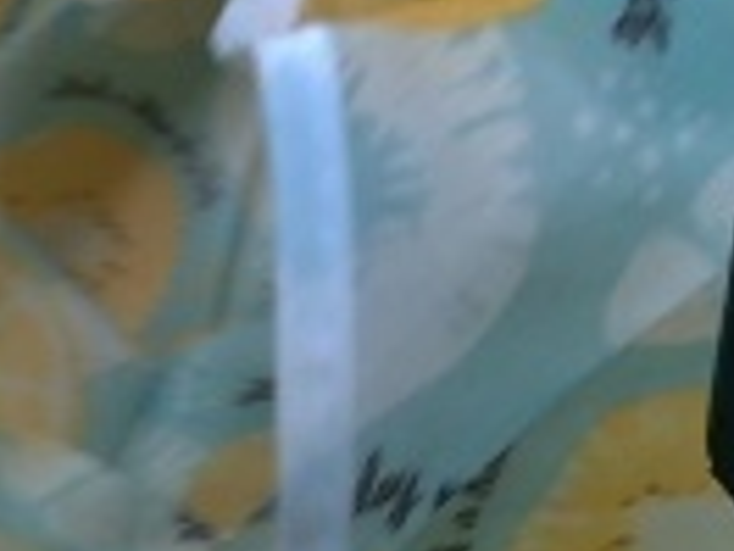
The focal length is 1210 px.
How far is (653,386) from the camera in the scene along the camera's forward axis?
13.2cm

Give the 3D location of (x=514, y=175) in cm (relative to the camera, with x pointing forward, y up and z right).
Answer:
(12.9, 1.1, 1.5)

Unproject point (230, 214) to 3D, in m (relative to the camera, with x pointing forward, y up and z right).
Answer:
(0.242, 0.012, -0.028)

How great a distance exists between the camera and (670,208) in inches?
4.97

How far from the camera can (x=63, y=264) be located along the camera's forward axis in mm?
236

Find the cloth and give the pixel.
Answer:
(464, 392)

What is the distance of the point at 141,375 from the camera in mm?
233

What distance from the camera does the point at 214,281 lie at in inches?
9.41

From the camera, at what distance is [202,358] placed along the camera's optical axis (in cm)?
23.2

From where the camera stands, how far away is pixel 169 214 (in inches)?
9.50

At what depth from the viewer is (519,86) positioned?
127 millimetres
